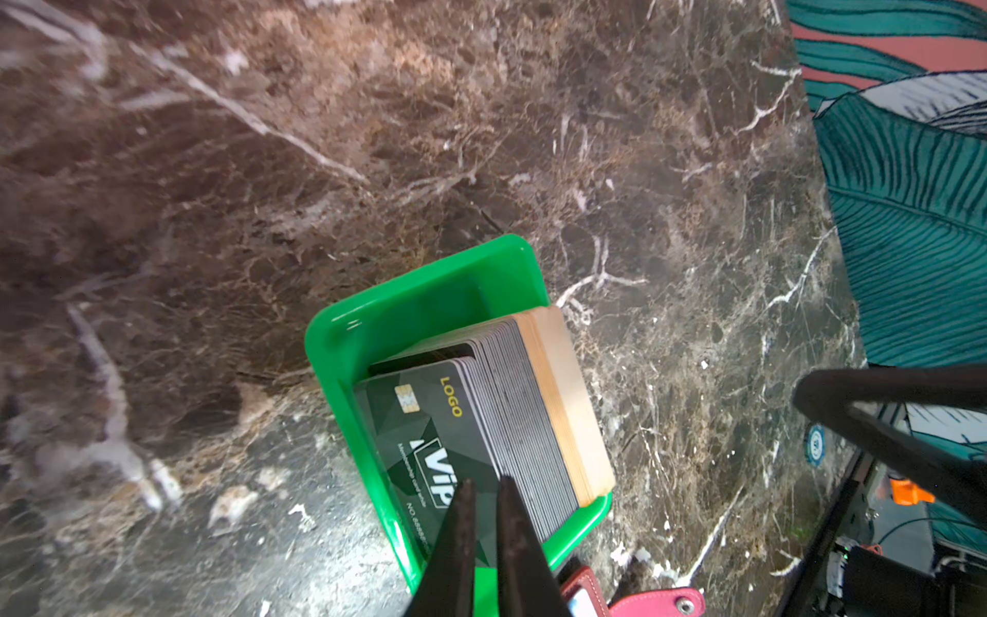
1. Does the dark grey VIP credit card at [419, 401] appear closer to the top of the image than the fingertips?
Yes.
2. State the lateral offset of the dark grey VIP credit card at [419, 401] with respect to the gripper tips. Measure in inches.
Probably 0.9in left.
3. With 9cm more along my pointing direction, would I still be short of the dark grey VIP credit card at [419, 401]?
no
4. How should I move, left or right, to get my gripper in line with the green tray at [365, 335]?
Left, I think.
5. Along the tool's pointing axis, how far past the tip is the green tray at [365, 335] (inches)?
Looks like 2.8in.
